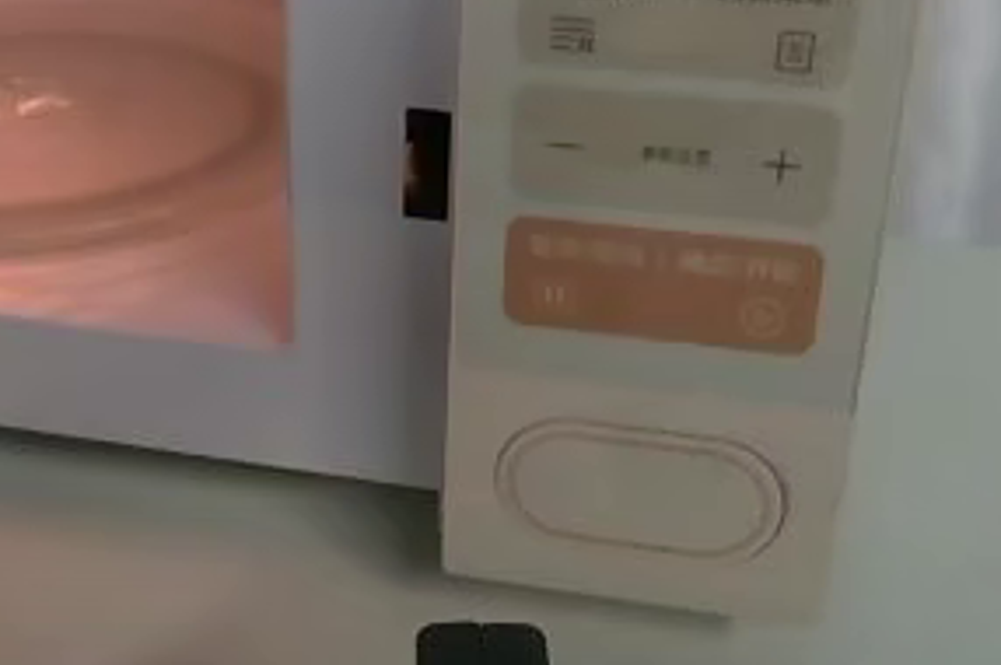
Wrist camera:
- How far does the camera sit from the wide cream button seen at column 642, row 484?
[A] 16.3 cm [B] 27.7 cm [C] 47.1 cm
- B
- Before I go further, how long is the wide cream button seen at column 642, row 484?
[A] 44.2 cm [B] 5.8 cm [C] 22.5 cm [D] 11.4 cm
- B
